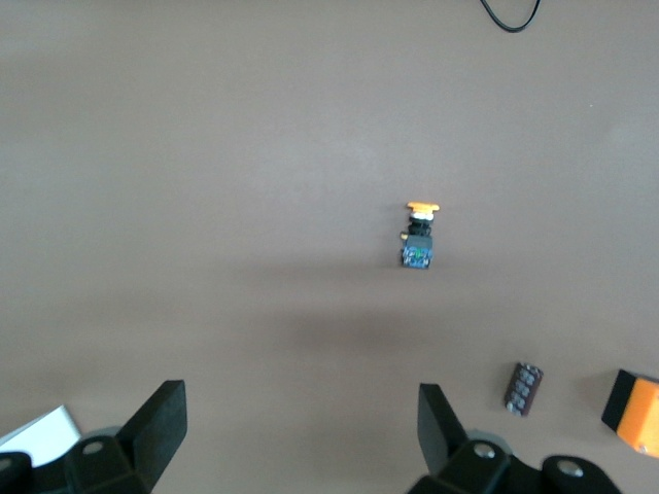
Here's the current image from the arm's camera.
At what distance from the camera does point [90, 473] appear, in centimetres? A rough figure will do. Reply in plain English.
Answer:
From the viewpoint of this photo, point [90, 473] is 10 cm away.
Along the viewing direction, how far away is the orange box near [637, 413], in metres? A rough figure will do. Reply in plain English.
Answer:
From the viewpoint of this photo, the orange box near [637, 413] is 0.48 m away.
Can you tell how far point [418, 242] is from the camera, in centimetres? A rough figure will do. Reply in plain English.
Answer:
Measured from the camera, point [418, 242] is 49 cm away.
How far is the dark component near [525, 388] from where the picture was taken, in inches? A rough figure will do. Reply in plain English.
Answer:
From where the picture was taken, the dark component near [525, 388] is about 20 in away.
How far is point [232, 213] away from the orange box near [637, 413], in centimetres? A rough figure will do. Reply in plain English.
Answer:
The estimated distance from the orange box near [637, 413] to point [232, 213] is 56 cm.
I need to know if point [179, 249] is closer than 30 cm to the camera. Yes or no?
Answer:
no
